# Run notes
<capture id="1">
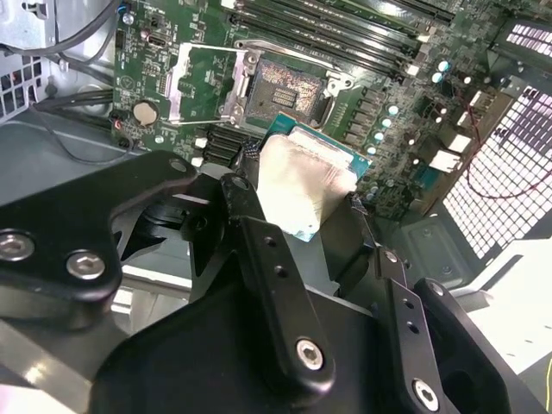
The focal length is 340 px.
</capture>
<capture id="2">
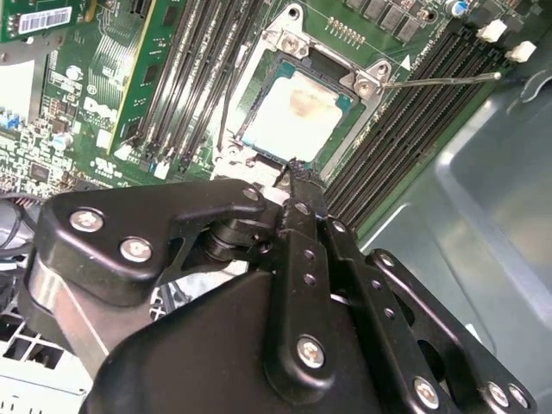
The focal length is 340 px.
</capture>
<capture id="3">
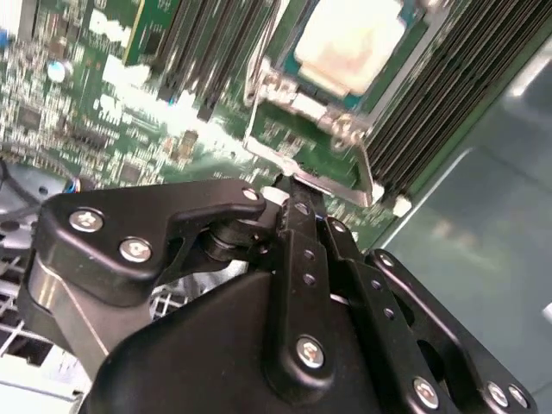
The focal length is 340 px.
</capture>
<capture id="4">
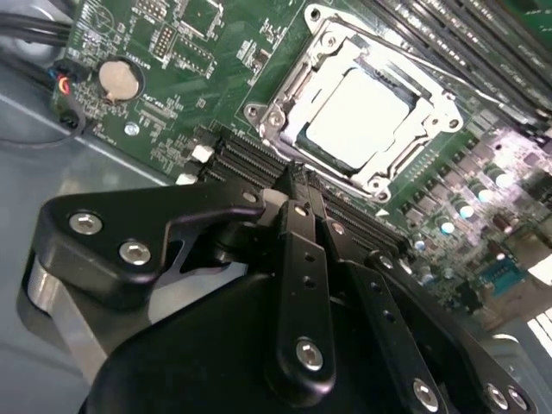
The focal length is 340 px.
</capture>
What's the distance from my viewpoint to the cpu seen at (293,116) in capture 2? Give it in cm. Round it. 19
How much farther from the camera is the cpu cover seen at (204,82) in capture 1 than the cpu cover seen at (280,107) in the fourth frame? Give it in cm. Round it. 11
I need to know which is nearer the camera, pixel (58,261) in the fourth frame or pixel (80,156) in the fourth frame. pixel (58,261) in the fourth frame
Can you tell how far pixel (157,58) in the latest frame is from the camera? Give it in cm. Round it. 17
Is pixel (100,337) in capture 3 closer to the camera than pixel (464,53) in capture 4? Yes.
